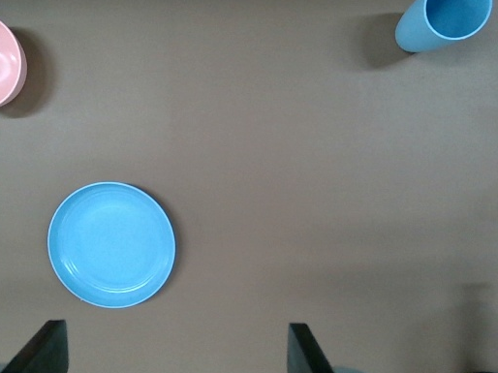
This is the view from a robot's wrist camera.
I'm wondering whether the blue plate is less wide than 30 cm. (Y/N)
Answer:
Y
